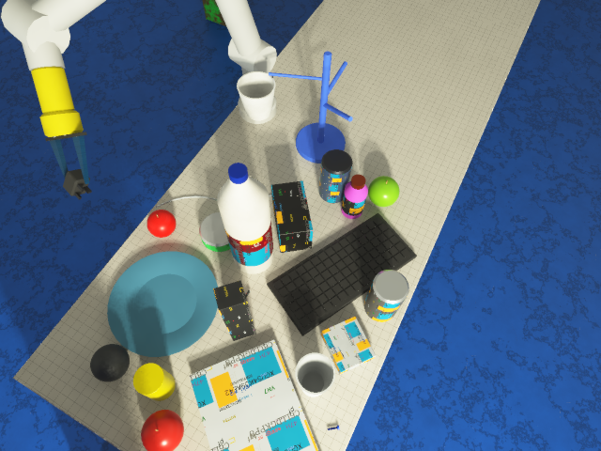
> How far from the camera would you say pixel (389, 369) is, in mm?
1574 mm.
> Camera-to-box at (292, 216) range, in mm?
900 mm.
> need distance the plate at (162, 303) to the box at (292, 216)
[mm]
318 mm.
> how far away is the plate at (162, 303) from the camera in this shot
[mm]
890 mm.
